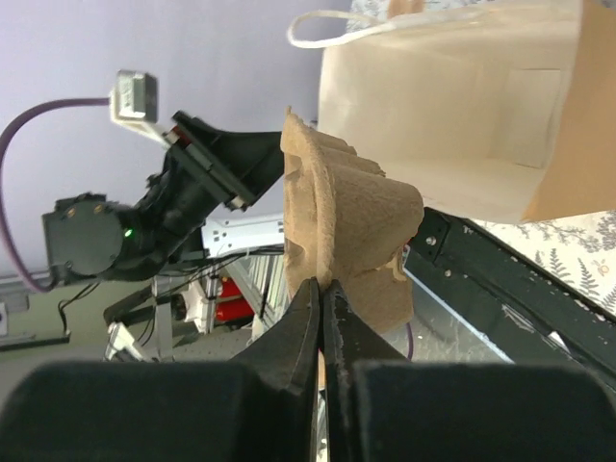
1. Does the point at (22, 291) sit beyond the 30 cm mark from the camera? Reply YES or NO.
YES
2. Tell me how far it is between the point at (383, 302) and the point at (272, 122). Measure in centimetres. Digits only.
70.2
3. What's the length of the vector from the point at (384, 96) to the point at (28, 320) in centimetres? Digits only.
74.4
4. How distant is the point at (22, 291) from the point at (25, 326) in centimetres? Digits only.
6.5
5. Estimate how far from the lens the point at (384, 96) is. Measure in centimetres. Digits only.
35.9
